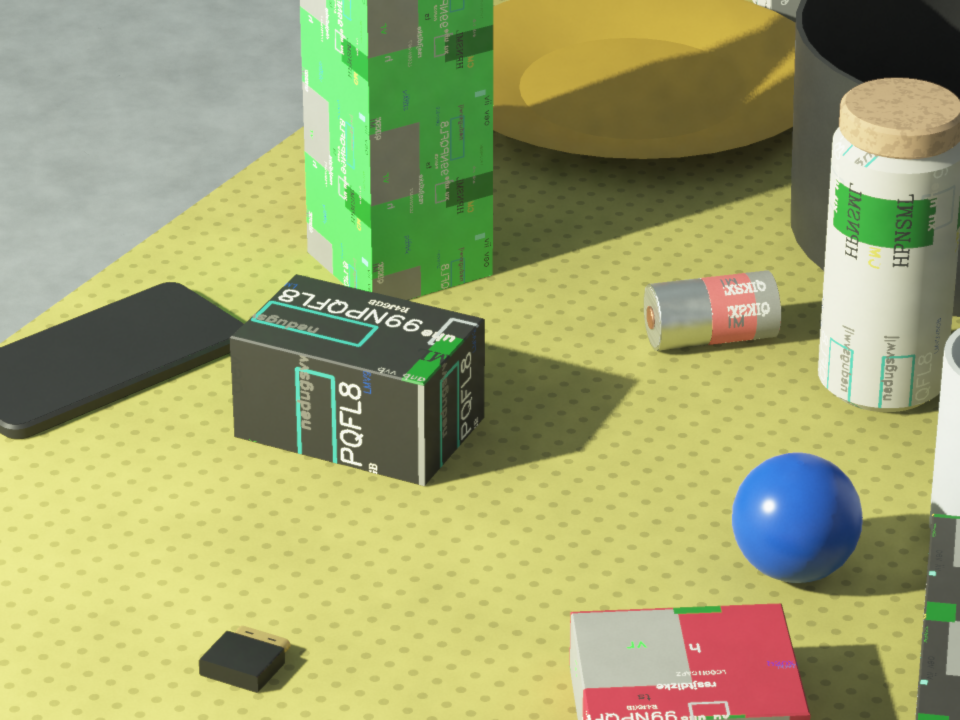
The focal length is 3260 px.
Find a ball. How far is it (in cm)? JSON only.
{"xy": [797, 517], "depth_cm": 139.1}
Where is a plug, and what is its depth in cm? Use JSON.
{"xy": [244, 658], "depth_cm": 136.4}
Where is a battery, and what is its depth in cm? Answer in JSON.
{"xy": [712, 310], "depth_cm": 157.8}
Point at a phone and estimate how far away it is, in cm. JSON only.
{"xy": [108, 356], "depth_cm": 157.4}
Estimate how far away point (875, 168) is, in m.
1.477
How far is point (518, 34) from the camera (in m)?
1.876
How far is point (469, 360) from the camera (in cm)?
150.7
